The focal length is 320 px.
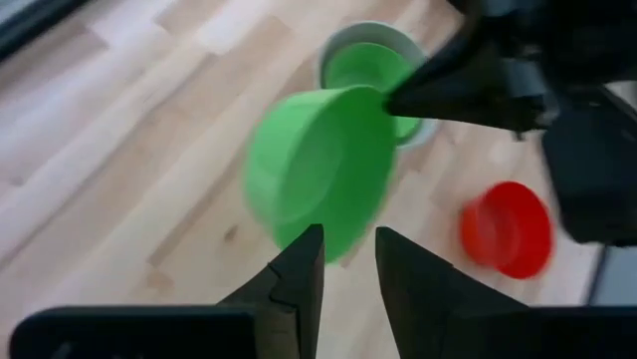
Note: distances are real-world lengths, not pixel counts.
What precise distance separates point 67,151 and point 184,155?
0.108m

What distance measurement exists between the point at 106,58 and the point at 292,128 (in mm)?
287

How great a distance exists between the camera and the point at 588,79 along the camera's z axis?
151 mm

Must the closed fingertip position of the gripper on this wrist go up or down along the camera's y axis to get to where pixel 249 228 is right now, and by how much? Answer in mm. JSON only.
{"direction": "down", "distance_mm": 30}

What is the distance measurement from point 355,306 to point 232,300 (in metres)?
0.327

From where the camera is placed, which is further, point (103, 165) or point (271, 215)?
point (103, 165)

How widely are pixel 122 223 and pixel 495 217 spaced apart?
0.449 metres

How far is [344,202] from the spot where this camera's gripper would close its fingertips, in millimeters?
140

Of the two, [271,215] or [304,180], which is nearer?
[271,215]

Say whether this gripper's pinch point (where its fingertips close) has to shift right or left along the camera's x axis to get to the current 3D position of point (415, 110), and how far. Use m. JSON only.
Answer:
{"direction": "right", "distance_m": 0.048}

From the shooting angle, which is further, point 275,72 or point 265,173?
point 275,72

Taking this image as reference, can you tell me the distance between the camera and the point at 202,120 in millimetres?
359

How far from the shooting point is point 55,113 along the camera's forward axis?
318 millimetres

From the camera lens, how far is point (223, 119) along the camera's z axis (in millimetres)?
366

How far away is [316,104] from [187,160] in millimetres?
214

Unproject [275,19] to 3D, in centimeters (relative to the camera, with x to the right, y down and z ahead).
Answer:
(-6.0, -21.1, 41.3)

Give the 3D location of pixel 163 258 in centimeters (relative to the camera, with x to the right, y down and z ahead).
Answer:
(-15.6, 7.4, 31.8)

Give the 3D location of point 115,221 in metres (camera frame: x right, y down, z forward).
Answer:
(-0.201, 0.037, 0.313)

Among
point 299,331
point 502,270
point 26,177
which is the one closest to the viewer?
point 299,331

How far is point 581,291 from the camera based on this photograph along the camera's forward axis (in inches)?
18.10

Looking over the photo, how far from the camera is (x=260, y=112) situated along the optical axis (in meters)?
0.380

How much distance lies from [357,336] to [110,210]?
28.8cm

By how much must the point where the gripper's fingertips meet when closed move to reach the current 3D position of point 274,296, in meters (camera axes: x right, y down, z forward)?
(-0.019, 0.003, -0.048)

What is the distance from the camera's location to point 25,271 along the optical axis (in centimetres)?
28.4

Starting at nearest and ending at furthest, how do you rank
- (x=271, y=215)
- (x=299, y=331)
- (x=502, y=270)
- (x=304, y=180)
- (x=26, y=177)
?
1. (x=299, y=331)
2. (x=271, y=215)
3. (x=304, y=180)
4. (x=26, y=177)
5. (x=502, y=270)

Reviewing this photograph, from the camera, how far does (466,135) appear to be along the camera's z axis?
46.1cm

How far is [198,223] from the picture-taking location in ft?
1.096
